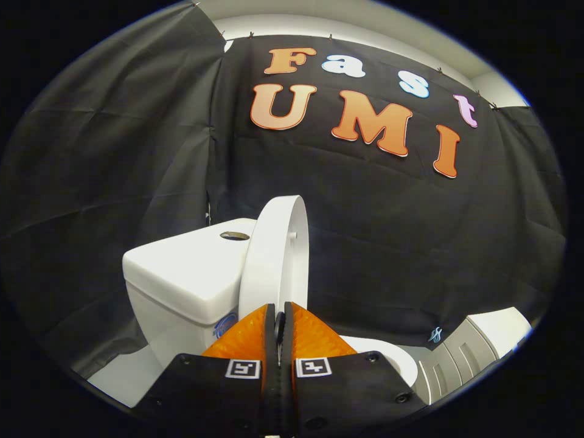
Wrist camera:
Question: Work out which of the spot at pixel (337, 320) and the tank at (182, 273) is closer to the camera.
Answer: the tank at (182, 273)

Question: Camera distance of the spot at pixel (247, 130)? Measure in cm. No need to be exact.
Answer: 104cm

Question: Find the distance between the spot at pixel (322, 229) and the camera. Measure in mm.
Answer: 1011mm

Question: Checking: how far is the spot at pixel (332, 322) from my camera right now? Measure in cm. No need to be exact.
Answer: 109cm

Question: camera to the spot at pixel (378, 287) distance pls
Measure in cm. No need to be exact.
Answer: 98cm

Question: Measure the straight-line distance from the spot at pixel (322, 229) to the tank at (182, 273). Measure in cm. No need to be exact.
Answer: 89cm

